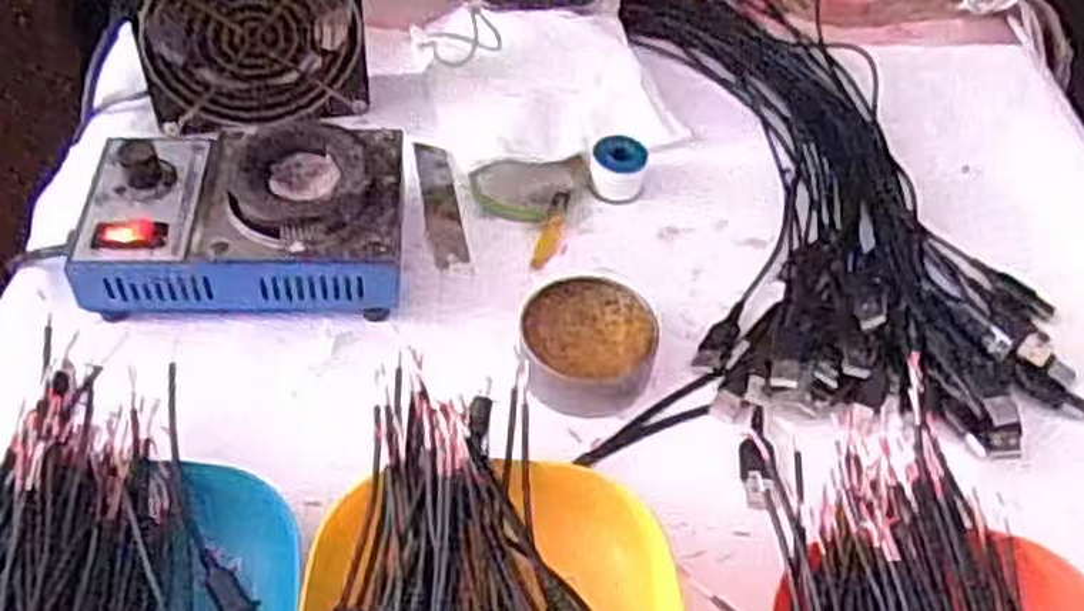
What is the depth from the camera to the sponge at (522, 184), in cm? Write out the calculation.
Edge pixels: (471, 193), (589, 187)
Real size across the line of sight ≈ 6.4 cm
Size in pixels = √((589 − 471)² + (193 − 187)²) = 118 px
Focal length ≈ 1040 px
Depth = focal length × real size ÷ size in pixels = 1040 × 6.4 ÷ 118 = 56.4 cm
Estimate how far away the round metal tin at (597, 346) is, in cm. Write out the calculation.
Edge pixels: (588, 275), (588, 417)
Real size across the line of sight ≈ 6.6 cm
Size in pixels = 417 − 275 = 142 px
Depth = focal length × real size ÷ size in pixels = 1040 × 6.6 ÷ 142 = 48.3 cm
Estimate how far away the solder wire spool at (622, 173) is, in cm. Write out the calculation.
Edge pixels: (619, 134), (619, 204)
Real size across the line of sight ≈ 3.8 cm
Size in pixels = 204 − 134 = 70 px
Depth = focal length × real size ÷ size in pixels = 1040 × 3.8 ÷ 70 = 56.5 cm
